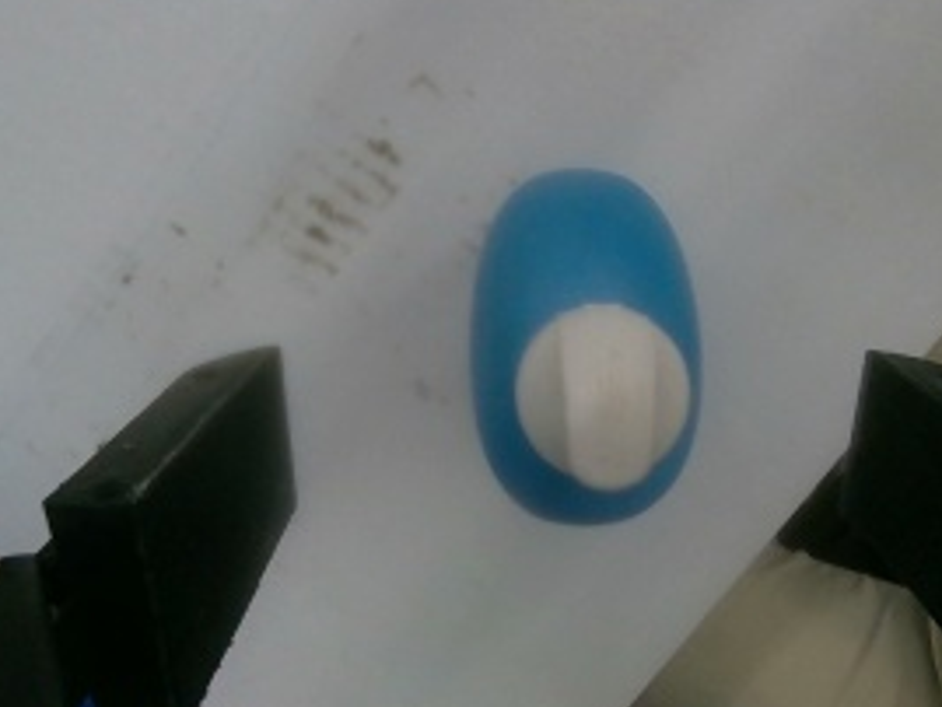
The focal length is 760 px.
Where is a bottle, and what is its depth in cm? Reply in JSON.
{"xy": [593, 369], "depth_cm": 13.5}
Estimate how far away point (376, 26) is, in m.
0.319
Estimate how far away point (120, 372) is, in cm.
33.2
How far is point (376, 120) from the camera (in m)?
0.322
